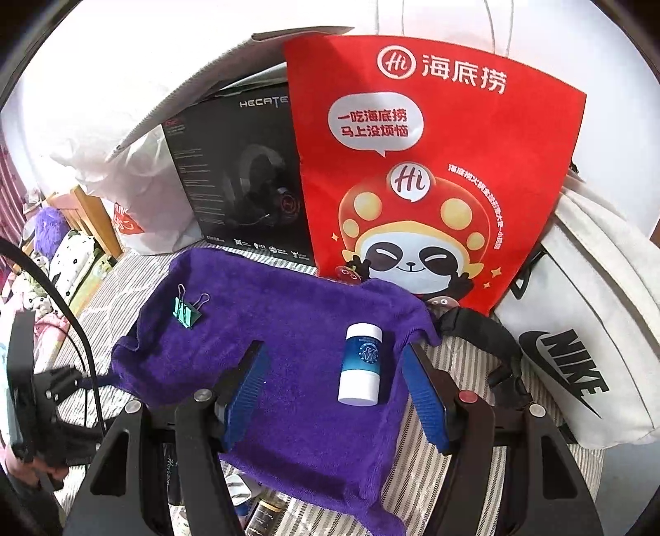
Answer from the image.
Looking through the camera, the surface at (x=453, y=330) is about 24.7 cm away.
Looking through the camera, the surface at (x=384, y=94) is about 14.4 cm away.
Looking through the camera, the surface at (x=269, y=476) is about 15.3 cm away.
Looking through the camera, the surface at (x=511, y=130) is about 12.4 cm away.
Looking through the camera, the surface at (x=260, y=345) is about 10.5 cm away.
Looking through the camera, the surface at (x=512, y=404) is about 18.0 cm away.
Looking through the camera, the surface at (x=418, y=140) is about 16.2 cm away.
